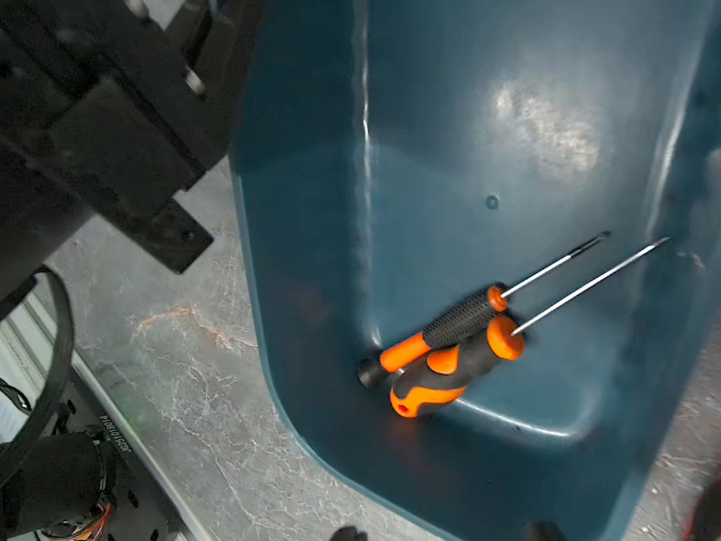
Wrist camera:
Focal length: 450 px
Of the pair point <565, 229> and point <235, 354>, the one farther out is point <235, 354>.
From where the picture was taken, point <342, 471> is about 21.3 cm away.
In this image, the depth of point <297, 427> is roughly 22.2 cm.
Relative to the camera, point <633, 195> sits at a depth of 16.0 cm.
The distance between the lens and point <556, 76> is 16.7 cm.
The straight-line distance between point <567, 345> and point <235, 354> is 23.6 cm.
